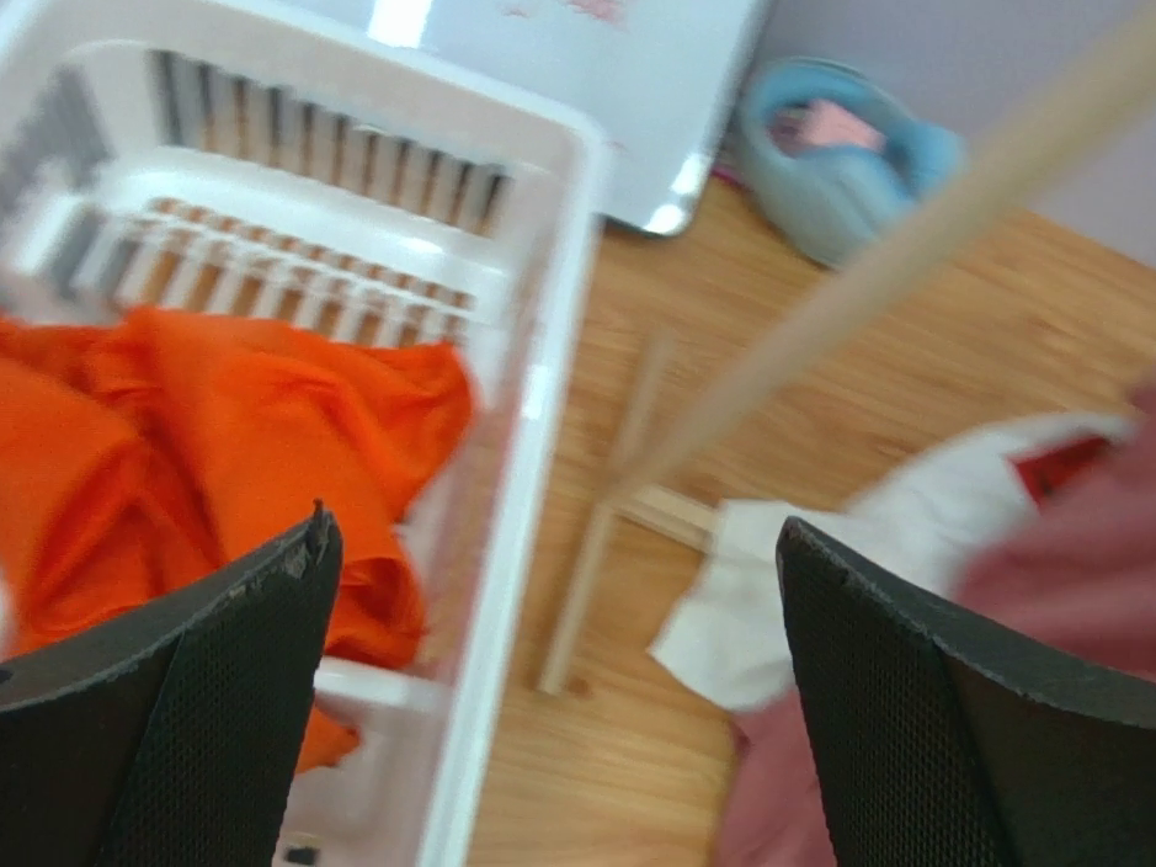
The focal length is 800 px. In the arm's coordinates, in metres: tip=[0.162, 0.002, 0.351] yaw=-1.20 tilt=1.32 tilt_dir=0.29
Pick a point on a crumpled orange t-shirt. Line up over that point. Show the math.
Crumpled orange t-shirt: pixel (188, 442)
Spot straight below the gripper: (388, 688)
Gap right in the image ≈ -0.101 m
Gap up in the image ≈ 0.096 m
Image right, in the arm's axes = (cos(yaw), sin(yaw)) = (cos(-1.20), sin(-1.20)) = (0.362, -0.932)
Image up, in the arm's axes = (-sin(yaw), cos(yaw)) = (0.932, 0.362)
Move = gap right × image right + gap up × image up = -0.101 × (0.362, -0.932) + 0.096 × (0.932, 0.362) = (0.053, 0.129) m
Goal = tip + move = (0.162, 0.002) + (0.053, 0.129) = (0.215, 0.131) m
Length of the move = √(0.053² + 0.129²) = 0.139 m
Already lined up (within 0.02 m)? 0.139 ≥ 0.02, so no
